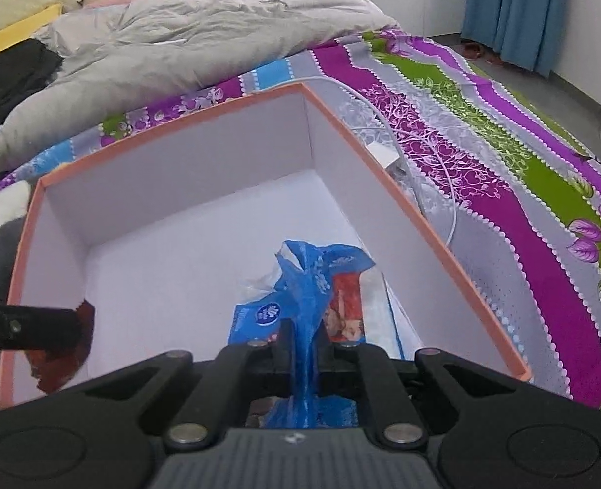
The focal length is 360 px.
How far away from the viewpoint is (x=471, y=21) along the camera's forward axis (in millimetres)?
1741

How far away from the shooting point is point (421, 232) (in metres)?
0.23

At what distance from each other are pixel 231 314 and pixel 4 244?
25.4 cm

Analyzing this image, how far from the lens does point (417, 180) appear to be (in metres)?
0.41

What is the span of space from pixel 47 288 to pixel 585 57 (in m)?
2.29

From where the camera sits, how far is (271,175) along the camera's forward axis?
42.6 centimetres

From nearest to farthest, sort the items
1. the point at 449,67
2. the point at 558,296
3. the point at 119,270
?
the point at 558,296, the point at 119,270, the point at 449,67

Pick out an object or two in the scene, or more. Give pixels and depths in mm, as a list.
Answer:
- blue plastic bag (316,279): 144 mm
- bed (513,170): 407 mm

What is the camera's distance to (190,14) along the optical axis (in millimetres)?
757

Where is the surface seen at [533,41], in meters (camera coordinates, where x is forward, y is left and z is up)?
(1.465, -1.265, 1.084)

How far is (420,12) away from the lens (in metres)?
1.64

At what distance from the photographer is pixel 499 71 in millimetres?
1687

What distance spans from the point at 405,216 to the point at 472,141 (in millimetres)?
283

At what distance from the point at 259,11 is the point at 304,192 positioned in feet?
1.87

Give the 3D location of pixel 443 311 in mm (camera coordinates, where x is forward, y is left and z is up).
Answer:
(226, -94, -44)

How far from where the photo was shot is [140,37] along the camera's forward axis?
0.68 metres

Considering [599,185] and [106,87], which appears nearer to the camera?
[599,185]

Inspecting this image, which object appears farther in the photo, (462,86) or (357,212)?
(462,86)
